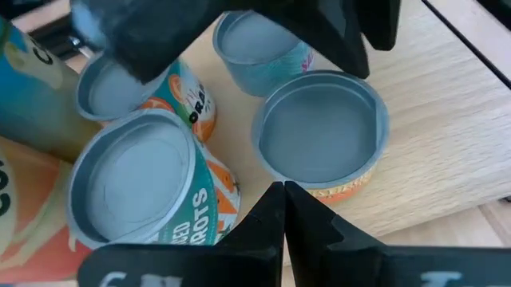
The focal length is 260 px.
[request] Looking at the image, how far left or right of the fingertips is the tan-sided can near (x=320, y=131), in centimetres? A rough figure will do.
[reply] right: 2
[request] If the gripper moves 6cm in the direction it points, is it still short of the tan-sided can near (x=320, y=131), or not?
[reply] no
